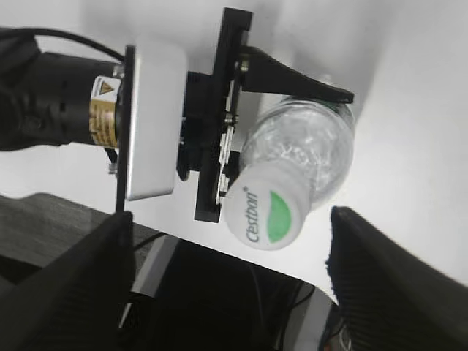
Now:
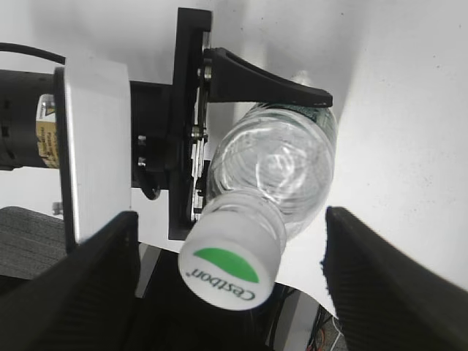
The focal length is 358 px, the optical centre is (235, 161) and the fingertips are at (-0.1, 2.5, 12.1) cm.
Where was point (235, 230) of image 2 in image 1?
[278, 176]
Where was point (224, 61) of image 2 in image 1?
[261, 57]
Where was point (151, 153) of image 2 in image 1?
[189, 133]
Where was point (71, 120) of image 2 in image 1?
[137, 88]
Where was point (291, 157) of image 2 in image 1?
[316, 140]
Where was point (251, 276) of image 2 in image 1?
[286, 218]
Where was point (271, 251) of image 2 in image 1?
[302, 199]
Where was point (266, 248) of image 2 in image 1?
[299, 195]
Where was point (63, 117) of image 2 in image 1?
[131, 85]
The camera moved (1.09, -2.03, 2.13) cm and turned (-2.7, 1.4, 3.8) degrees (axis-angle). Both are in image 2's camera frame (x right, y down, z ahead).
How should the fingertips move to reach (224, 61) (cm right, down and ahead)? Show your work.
Match in image 1: (261, 57)
Lens distortion: small
Corrected for the turn = (261, 57) rotated by (2.7, -1.4, -3.8) degrees = (245, 37)
Disparity in y = 37 - 61 = -24 px
Pixels from centre = 37 - 161 = -124 px
Depth = (focal length * move down - pixels from centre * move ahead) / disparity = (358 * (-2.03) - (-124) * 2.13) / (-24) = (-726.74 - (-264.12)) / (-24) = -462.62 / (-24) = 19.3 cm
Right of the camera = (x - centre x) * depth / focal length = (224 - 235) * 19.3 / 358 = -0.6 cm
Down from the camera = (y - centre y) * depth / focal length = (61 - 161) * 19.3 / 358 = -5.4 cm
From the fingertips = (right, down, depth) - fingertips = (-0.6, -5.4, 19.3) - (-0.1, 2.5, 12.1) = (-0.5, -7.9, 7.2) cm
Between the fingers? no
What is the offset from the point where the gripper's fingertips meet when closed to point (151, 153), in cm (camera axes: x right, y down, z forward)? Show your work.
Match in image 1: (189, 133)
Lens distortion: small
Corrected for the turn = (189, 133) rotated by (2.7, -1.4, -3.8) degrees = (178, 119)
Disparity in y = 119 - 153 = -34 px
Pixels from centre = 119 - 161 = -42 px
Depth = (focal length * move down - pixels from centre * move ahead) / disparity = (358 * (-2.03) - (-42) * 2.13) / (-34) = (-726.74 - (-89.46)) / (-34) = -637.28 / (-34) = 18.7 cm
Right of the camera = (x - centre x) * depth / focal length = (151 - 235) * 18.7 / 358 = -4.4 cm
Down from the camera = (y - centre y) * depth / focal length = (153 - 161) * 18.7 / 358 = -0.4 cm
From the fingertips = (right, down, depth) - fingertips = (-4.4, -0.4, 18.7) - (-0.1, 2.5, 12.1) = (-4.3, -2.9, 6.6) cm
Between the fingers? no
